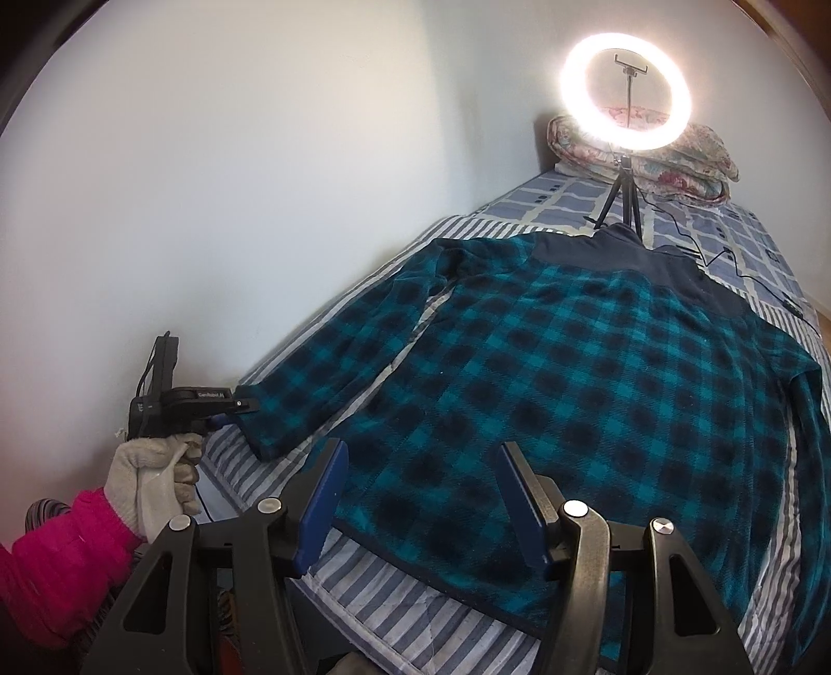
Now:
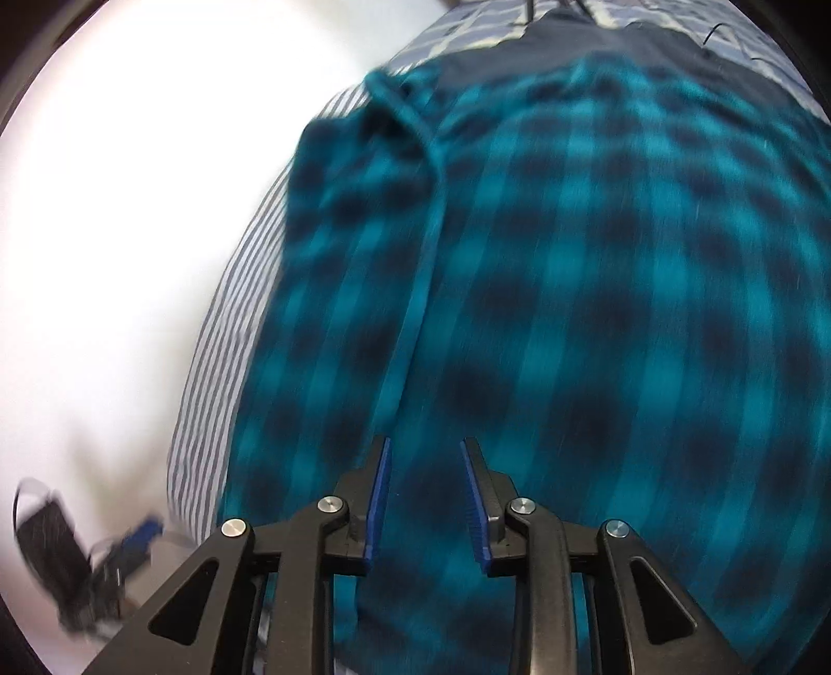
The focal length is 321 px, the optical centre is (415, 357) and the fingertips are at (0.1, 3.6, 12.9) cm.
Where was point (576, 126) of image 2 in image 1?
[602, 314]
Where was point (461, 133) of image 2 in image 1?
[542, 296]
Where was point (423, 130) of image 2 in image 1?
[519, 282]
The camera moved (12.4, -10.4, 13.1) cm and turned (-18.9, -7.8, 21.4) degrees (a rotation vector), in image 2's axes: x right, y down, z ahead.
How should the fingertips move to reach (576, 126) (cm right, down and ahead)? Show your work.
Match in image 1: (602, 314)
Lens distortion: noticeable, but triangulation still works here
Without the rotation = (602, 314) rotated by (18.9, 7.8, -21.4) degrees = (642, 91)
Parallax in x = 642 − 576 = 66 px
Pixels from centre = 642 − 415 = 227 px
Depth = (focal length × move right − pixels from centre × move ahead) ÷ parallax = (321 × 12.4 − 227 × 13.1) ÷ 66 = (3980.4 − 2973.7) ÷ 66 = 1006.7 ÷ 66 = 15.3 cm
Right of the camera ≈ 10.8 cm
Down from the camera ≈ -15.5 cm
Offset = (right, down, depth) − fingertips = (10.8, -15.5, 15.3) − (0.1, 3.6, 12.9) = (10.7, -19.1, 2.4) cm
Between the fingers? no
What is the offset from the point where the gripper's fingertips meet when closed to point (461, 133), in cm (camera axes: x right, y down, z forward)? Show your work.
Match in image 1: (542, 296)
Lens distortion: noticeable, but triangulation still works here
Without the rotation = (542, 296) rotated by (18.9, 7.8, -21.4) degrees = (559, 103)
Parallax in x = 559 − 461 = 98 px
Pixels from centre = 559 − 415 = 144 px
Depth = (focal length × move right − pixels from centre × move ahead) ÷ parallax = (321 × 12.4 − 144 × 13.1) ÷ 98 = (3980.4 − 1886.4) ÷ 98 = 2094 ÷ 98 = 21.4 cm
Right of the camera ≈ 3.8 cm
Down from the camera ≈ -18.3 cm
Offset = (right, down, depth) − fingertips = (3.8, -18.3, 21.4) − (0.1, 3.6, 12.9) = (3.7, -21.9, 8.5) cm
Between the fingers? no
